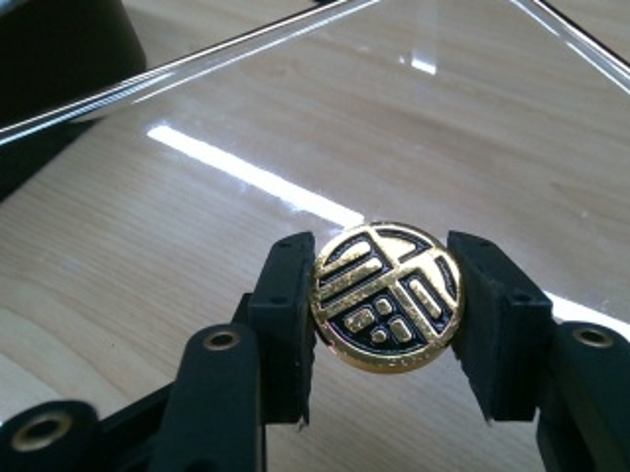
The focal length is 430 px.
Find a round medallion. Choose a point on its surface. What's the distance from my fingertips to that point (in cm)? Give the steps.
Where the fingertips would meet: at (377, 260), depth ≈ 11.2 cm
Round medallion: at (386, 290), depth ≈ 8.0 cm
Forward = object depth - fingertip depth = 8.0 - 11.2 = -3.2 cm
Right of the fingertips ≈ -0.1 cm
Down from the fingertips ≈ 0.4 cm
Straight-line distance = √(forward² + right² + down²) = √((-3.2)² + (-0.1)² + 0.4²) = 3.2 cm
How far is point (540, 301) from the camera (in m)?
0.07
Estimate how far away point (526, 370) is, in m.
0.07
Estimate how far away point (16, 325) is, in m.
0.16
